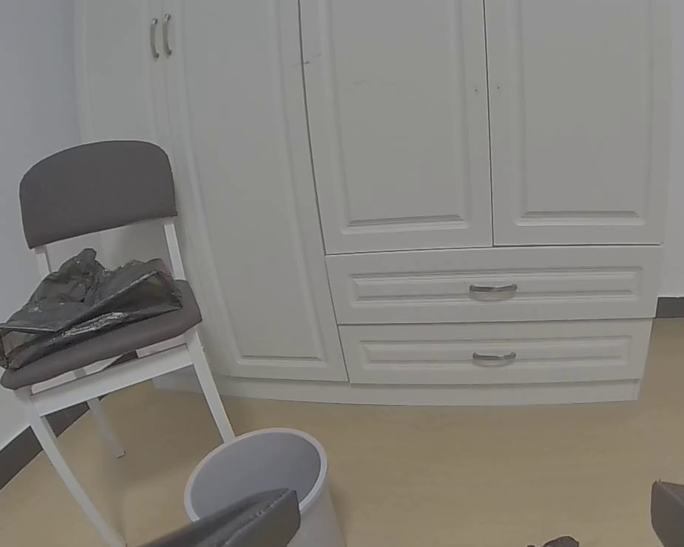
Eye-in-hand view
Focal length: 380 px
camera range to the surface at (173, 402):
127.6cm.
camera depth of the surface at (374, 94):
79.4cm.
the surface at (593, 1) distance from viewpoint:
56.8cm.
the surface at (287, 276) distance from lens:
100.8cm.
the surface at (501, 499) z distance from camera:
64.3cm.
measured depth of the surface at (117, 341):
64.7cm.
